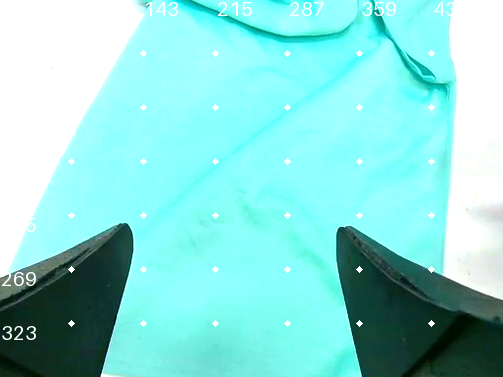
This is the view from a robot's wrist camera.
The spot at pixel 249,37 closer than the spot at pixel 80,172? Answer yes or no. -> No.
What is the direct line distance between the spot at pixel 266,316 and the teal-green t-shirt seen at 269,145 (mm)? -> 156 mm.
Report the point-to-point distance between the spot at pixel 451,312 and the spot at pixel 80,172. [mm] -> 313 mm.
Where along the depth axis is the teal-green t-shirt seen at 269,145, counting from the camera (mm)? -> 372 mm.
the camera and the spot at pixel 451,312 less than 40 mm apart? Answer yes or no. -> No.
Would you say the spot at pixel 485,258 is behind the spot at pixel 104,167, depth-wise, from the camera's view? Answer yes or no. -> Yes.
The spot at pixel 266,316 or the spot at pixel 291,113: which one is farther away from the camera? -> The spot at pixel 291,113.
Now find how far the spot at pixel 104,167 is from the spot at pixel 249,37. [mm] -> 197 mm.
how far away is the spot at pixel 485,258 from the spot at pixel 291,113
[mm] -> 254 mm.
